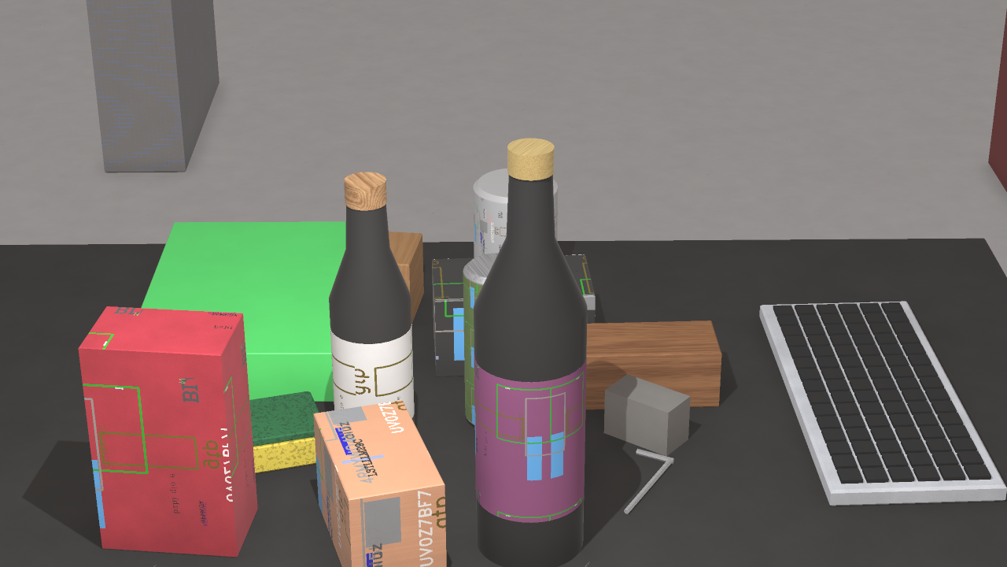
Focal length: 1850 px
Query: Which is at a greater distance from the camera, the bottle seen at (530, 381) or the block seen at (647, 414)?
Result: the block
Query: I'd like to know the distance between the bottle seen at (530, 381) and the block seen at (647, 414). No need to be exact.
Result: 22 cm
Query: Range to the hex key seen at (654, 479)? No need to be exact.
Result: 138 cm
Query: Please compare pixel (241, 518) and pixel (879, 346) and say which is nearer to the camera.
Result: pixel (241, 518)
